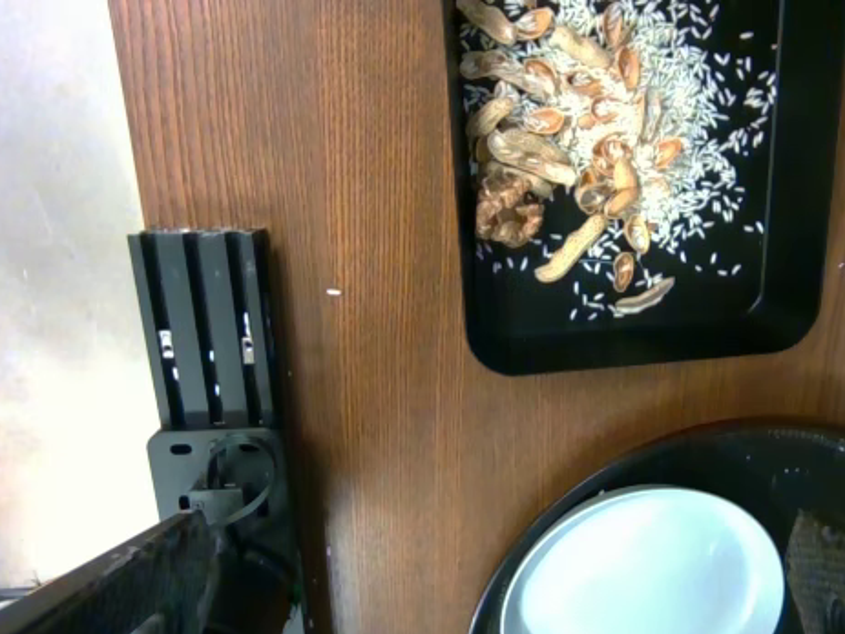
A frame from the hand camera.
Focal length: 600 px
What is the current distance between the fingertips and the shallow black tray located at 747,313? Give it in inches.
11.6 in away.

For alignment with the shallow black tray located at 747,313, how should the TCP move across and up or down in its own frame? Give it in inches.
Go 5.6 in right and 2.8 in down.

